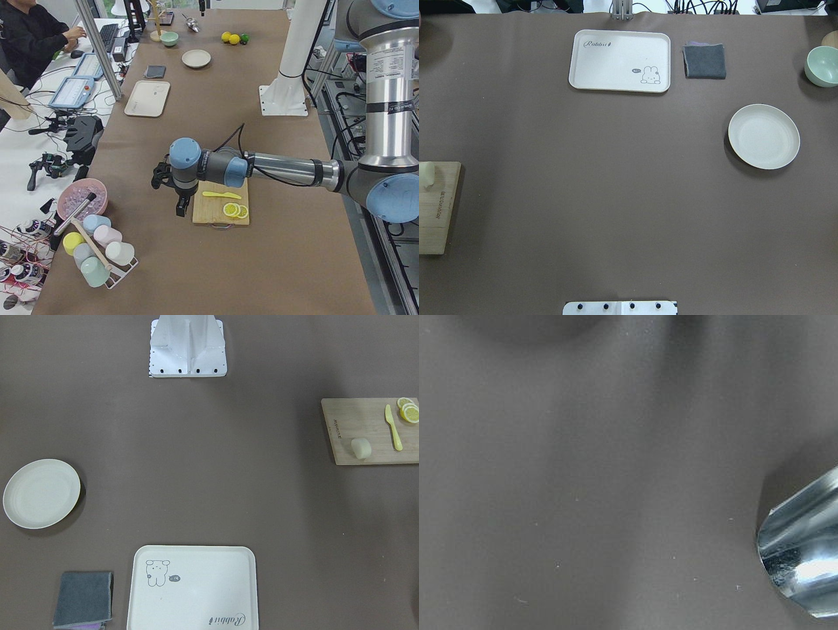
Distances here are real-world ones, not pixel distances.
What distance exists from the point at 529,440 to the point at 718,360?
0.431 feet

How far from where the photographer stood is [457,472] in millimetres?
309

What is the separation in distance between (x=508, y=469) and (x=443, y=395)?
0.065 meters

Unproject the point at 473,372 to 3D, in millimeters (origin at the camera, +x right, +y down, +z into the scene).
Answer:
(-101, -65, 310)

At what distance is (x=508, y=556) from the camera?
307mm

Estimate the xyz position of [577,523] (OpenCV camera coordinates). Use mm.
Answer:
(-33, 33, 306)

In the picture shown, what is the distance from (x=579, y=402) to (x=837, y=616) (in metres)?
0.211

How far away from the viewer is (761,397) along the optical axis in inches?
11.92

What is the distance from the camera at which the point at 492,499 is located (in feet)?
1.011

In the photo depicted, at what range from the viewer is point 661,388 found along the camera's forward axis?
0.305 metres

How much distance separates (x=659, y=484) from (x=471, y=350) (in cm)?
15.0

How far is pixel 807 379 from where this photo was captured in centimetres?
30.2

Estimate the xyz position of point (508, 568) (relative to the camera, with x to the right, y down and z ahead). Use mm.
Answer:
(-78, 62, 307)

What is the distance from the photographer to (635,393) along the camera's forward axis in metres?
0.306

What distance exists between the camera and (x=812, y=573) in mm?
292

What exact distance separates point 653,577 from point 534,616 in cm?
8.1

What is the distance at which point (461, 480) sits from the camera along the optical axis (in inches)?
12.17

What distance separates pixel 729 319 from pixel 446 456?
203 mm
